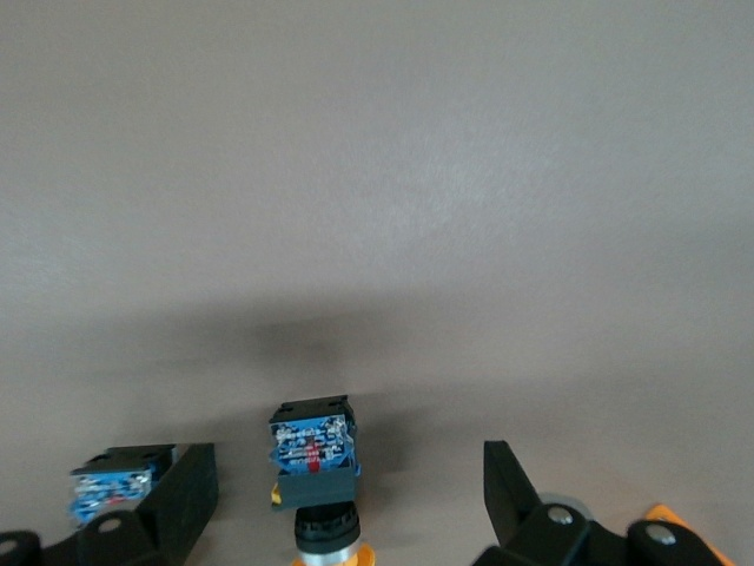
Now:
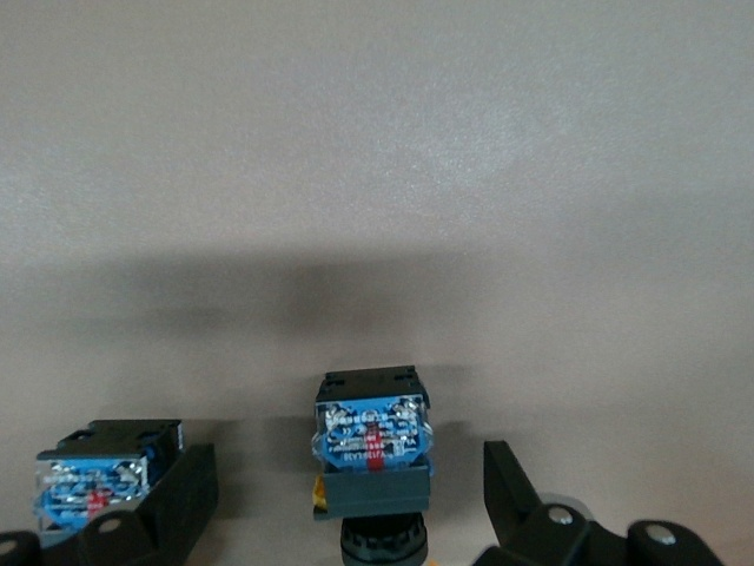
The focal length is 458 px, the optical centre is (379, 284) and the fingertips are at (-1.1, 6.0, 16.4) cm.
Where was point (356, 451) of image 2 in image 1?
[299, 458]
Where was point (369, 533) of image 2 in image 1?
[312, 519]
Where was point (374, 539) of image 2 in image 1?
[316, 523]
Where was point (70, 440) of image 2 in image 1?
[92, 461]
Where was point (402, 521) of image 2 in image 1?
[337, 509]
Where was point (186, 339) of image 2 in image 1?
[176, 382]
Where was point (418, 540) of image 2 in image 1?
[350, 524]
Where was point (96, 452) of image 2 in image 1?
[112, 468]
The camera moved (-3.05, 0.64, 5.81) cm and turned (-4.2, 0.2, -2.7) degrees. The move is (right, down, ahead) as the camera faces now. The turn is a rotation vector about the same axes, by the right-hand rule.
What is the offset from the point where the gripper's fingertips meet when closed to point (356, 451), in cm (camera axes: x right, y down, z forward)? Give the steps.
Match in image 1: (299, 458)
Lens distortion: small
Corrected for the turn = (299, 458) rotated by (4.2, -0.2, 2.7) degrees = (292, 417)
Disparity in x = 292 - 356 = -64 px
Pixels from centre = 292 - 379 = -87 px
Depth = (focal length * move right - pixels from centre * move ahead) / disparity = (458 * (-3.05) - (-87) * 5.81) / (-64) = (-1396.9 - (-505.47)) / (-64) = -891.43 / (-64) = 13.9 cm
Right of the camera = (x - centre x) * depth / focal length = (356 - 379) * 13.9 / 458 = -0.7 cm
Down from the camera = (y - centre y) * depth / focal length = (451 - 284) * 13.9 / 458 = 5.1 cm
Offset = (right, down, depth) - fingertips = (-0.7, 5.1, 13.9) - (-1.1, 6.0, 16.4) = (0.4, -0.9, -2.5) cm
Between the fingers? maybe
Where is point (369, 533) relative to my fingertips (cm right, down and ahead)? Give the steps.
Match in image 1: (312, 519)
Lens distortion: small
Corrected for the turn = (312, 519) rotated by (4.2, -0.2, 2.7) degrees = (303, 475)
Disparity in x = 303 - 369 = -66 px
Pixels from centre = 303 - 379 = -76 px
Depth = (focal length * move right - pixels from centre * move ahead) / disparity = (458 * (-3.05) - (-76) * 5.81) / (-66) = (-1396.9 - (-441.56)) / (-66) = -955.34 / (-66) = 14.5 cm
Right of the camera = (x - centre x) * depth / focal length = (369 - 379) * 14.5 / 458 = -0.3 cm
Down from the camera = (y - centre y) * depth / focal length = (533 - 284) * 14.5 / 458 = 7.9 cm
Offset = (right, down, depth) - fingertips = (-0.3, 7.9, 14.5) - (-1.1, 6.0, 16.4) = (0.8, 1.9, -1.9) cm
Between the fingers? maybe
